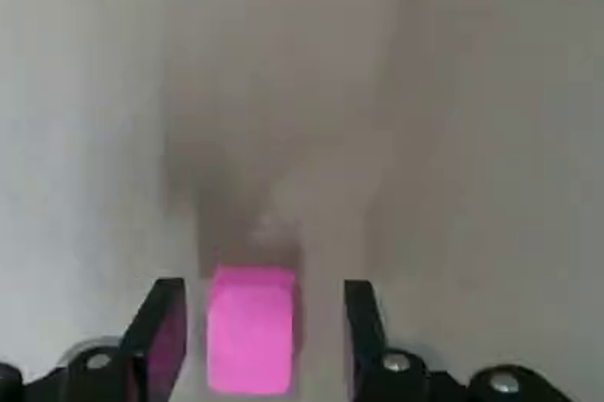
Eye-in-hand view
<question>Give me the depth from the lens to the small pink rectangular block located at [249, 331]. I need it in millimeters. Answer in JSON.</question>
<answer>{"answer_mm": 166}</answer>
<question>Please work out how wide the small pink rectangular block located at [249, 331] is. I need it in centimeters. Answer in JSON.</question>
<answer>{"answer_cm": 2.6}</answer>
